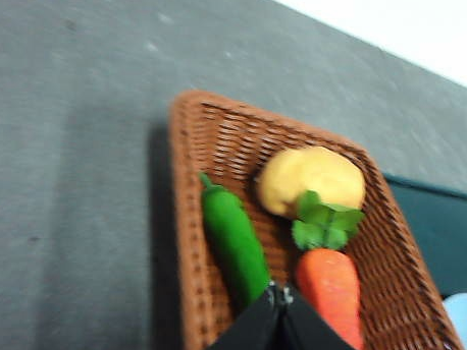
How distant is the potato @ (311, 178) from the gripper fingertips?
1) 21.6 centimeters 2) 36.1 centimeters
1
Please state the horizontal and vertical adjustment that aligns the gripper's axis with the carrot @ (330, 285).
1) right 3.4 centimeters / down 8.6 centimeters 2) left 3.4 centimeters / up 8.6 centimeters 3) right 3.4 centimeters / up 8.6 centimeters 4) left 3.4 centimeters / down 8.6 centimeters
1
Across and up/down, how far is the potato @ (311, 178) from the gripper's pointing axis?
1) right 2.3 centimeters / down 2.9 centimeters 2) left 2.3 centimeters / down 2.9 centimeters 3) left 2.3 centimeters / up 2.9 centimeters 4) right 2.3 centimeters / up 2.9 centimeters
1
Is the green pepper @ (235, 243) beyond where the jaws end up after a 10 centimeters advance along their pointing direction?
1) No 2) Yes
2
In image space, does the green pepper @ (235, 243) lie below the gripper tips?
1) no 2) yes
1
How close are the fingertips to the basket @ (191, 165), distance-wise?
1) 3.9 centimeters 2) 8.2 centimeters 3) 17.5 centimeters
3
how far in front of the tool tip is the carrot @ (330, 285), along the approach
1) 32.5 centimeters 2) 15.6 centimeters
2
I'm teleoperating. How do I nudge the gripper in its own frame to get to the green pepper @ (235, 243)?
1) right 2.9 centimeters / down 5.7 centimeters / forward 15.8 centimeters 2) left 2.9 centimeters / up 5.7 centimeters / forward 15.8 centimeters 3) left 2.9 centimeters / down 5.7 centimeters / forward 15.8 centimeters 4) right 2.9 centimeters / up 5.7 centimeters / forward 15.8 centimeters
3
